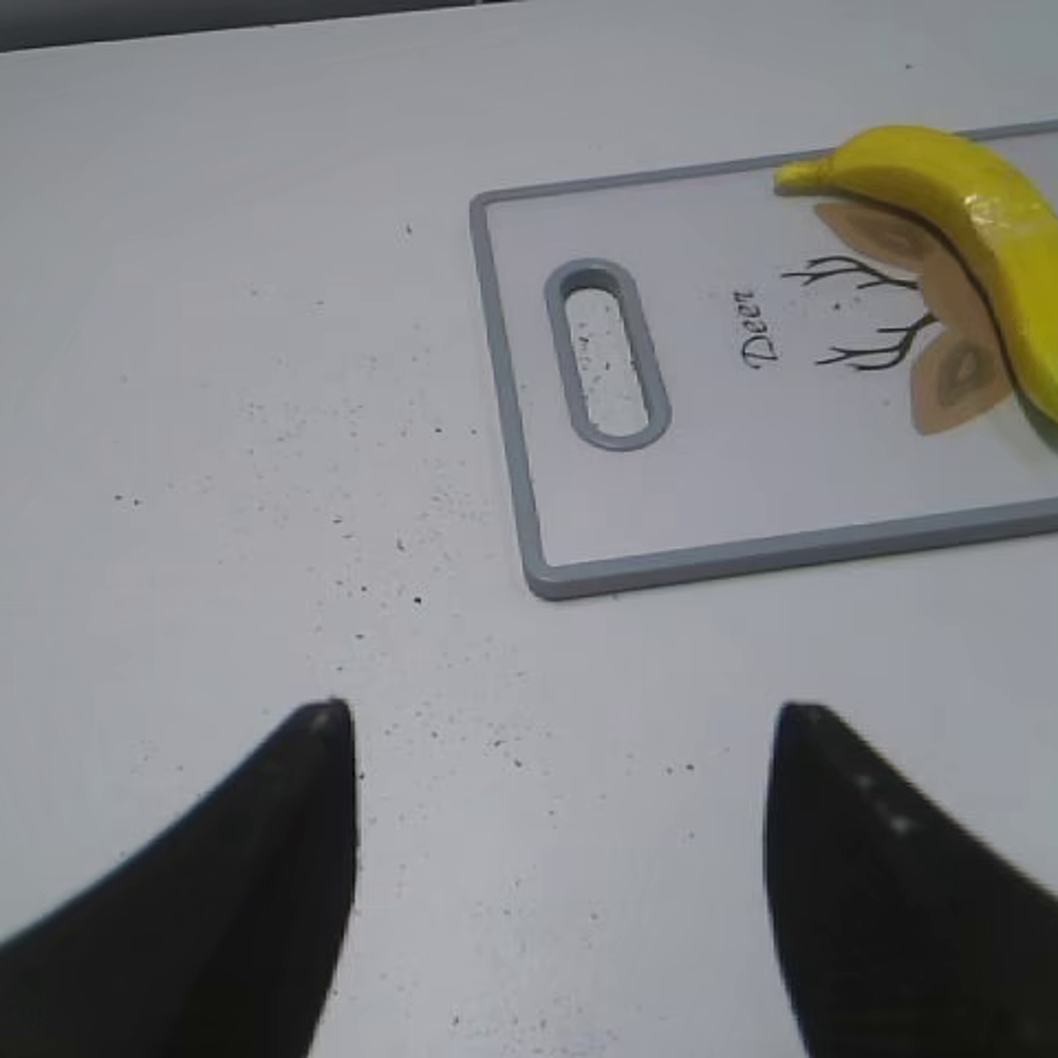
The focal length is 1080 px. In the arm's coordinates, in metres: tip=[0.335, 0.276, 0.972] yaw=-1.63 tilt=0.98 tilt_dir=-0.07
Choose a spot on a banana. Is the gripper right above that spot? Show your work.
Banana: pixel (944, 177)
Going straight down, the gripper lands: below the picture
Gap right in the picture ~ 0.164 m
Gap up in the picture ~ 0.331 m
Picture right, in the arm's axes = (cos(yaw), sin(yaw)) = (cos(-1.63), sin(-1.63)) = (-0.059, -0.998)
Picture up, in the arm's axes = (-sin(yaw), cos(yaw)) = (0.998, -0.059)
Move = gap right * picture right + gap up * picture up = 0.164 * (-0.059, -0.998) + 0.331 * (0.998, -0.059) = (0.321, -0.183) m
Target = tip + move = (0.335, 0.276) + (0.321, -0.183) = (0.656, 0.093) m
Distance to move = sqrt(0.321**2 + (-0.183)**2) = 0.369 m
Lined up (within 0.02 m)? 0.369 >= 0.02, so no
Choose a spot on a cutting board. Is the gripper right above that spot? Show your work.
Cutting board: pixel (812, 406)
Going straight down, the gripper lands: below the picture
Gap right in the picture ~ 0.104 m
Gap up in the picture ~ 0.235 m
Picture right, in the arm's axes = (cos(yaw), sin(yaw)) = (cos(-1.63), sin(-1.63)) = (-0.059, -0.998)
Picture up, in the arm's axes = (-sin(yaw), cos(yaw)) = (0.998, -0.059)
Move = gap right * picture right + gap up * picture up = 0.104 * (-0.059, -0.998) + 0.235 * (0.998, -0.059) = (0.228, -0.118) m
Target = tip + move = (0.335, 0.276) + (0.228, -0.118) = (0.563, 0.158) m
Distance to move = sqrt(0.228**2 + (-0.118)**2) = 0.257 m
Lined up (within 0.02 m)? 0.257 >= 0.02, so no
